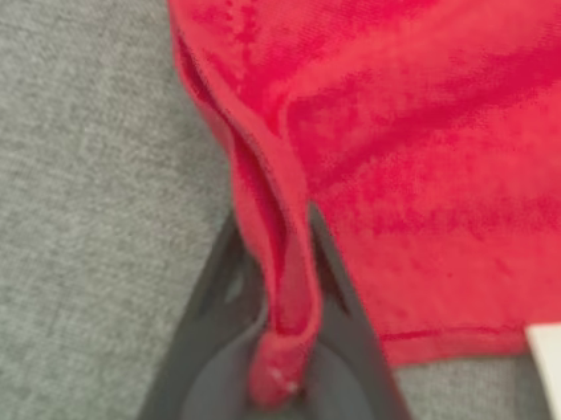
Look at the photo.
In the depth comparison of the spot at pixel (393, 138) and the red hem at (275, 312), the closer one is the red hem at (275, 312).
In the depth comparison of the spot at pixel (8, 368) and the spot at pixel (171, 51), the closer one is the spot at pixel (8, 368).
The camera depth at the spot at pixel (543, 265) is 9.9 cm.
The distance between the lens and the spot at pixel (271, 109) is 10.2 cm.
The distance from the camera to the spot at pixel (321, 48) is 11.0 cm.
The range from the camera to the spot at pixel (216, 8) is 10.8 cm.
